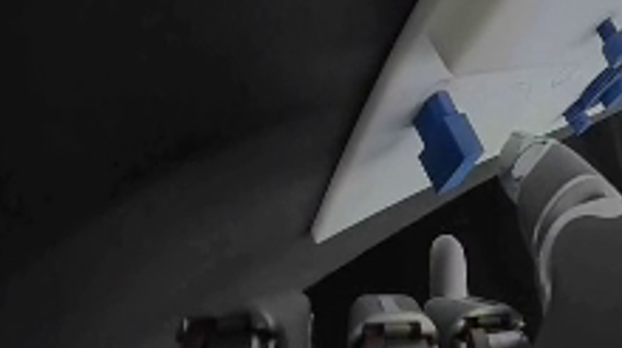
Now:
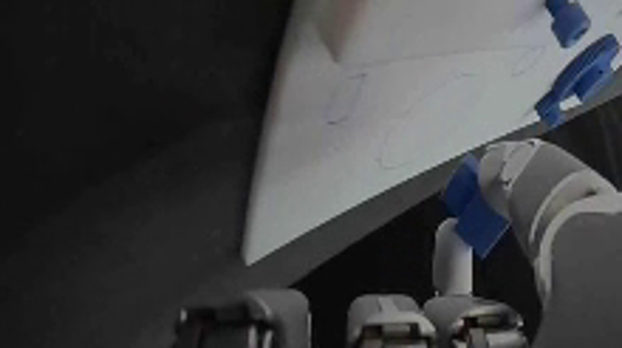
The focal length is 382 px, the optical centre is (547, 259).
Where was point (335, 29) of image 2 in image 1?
[451, 42]
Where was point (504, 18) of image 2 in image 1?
[566, 41]
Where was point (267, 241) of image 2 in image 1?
[338, 221]
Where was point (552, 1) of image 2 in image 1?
[603, 28]
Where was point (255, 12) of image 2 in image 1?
[377, 21]
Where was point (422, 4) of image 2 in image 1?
[517, 30]
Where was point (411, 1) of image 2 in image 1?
[511, 27]
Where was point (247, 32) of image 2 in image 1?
[367, 37]
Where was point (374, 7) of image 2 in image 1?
[488, 30]
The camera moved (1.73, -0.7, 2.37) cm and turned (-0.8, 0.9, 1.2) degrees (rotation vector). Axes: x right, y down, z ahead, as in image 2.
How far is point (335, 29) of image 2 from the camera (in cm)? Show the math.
Match in image 1: (451, 42)
Lens distortion: too large to triangulate
Depth ≈ 6.9 cm
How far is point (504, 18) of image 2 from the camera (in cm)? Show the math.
Match in image 1: (566, 41)
Lens distortion: too large to triangulate
Depth ≈ 11.2 cm
